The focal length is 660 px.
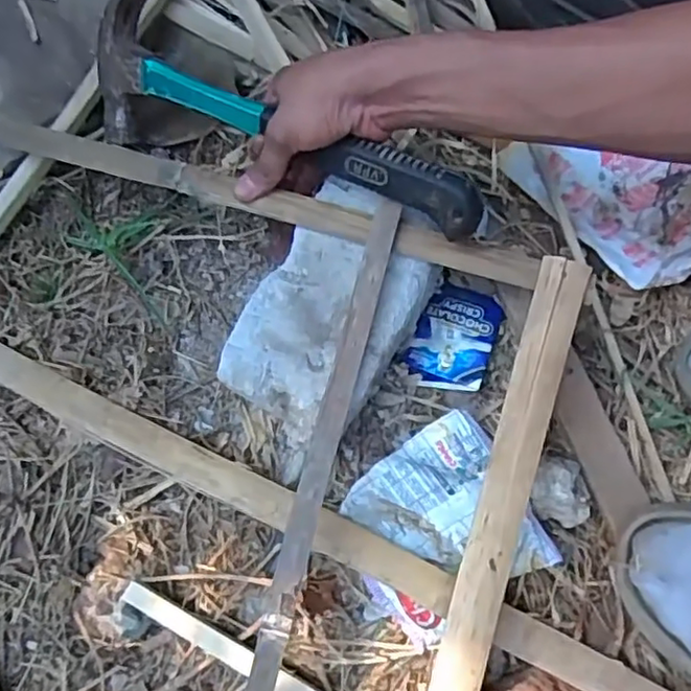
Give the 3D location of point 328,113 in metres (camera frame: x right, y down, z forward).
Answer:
(-0.011, -0.146, 0.413)

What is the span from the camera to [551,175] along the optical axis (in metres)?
0.55

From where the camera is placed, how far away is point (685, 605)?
0.43 metres

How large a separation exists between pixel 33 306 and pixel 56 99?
0.645 ft

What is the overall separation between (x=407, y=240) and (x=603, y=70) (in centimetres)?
15.6

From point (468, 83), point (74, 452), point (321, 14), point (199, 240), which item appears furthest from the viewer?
point (321, 14)

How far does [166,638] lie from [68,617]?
71 mm

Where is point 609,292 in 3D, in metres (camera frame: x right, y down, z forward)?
(0.205, -0.041, 0.516)

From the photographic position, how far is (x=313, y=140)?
429mm

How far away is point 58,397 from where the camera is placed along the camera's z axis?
0.48m

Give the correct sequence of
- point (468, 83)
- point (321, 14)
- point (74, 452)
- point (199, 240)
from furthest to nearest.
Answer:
point (321, 14) > point (199, 240) > point (74, 452) > point (468, 83)

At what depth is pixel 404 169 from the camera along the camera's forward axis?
425 millimetres

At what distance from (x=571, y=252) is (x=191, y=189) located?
0.984ft

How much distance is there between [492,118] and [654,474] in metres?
0.28

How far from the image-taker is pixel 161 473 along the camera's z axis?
0.47 m

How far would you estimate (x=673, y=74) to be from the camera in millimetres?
344

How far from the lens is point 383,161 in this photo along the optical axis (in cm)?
42.8

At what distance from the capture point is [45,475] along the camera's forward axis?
1.563 ft

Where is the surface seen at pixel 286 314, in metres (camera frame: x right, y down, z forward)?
(-0.041, -0.022, 0.456)

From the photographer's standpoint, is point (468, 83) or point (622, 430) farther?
point (622, 430)

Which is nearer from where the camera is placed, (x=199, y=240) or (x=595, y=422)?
(x=595, y=422)

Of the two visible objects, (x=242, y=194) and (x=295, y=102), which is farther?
(x=242, y=194)

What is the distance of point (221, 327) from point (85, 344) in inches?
4.18
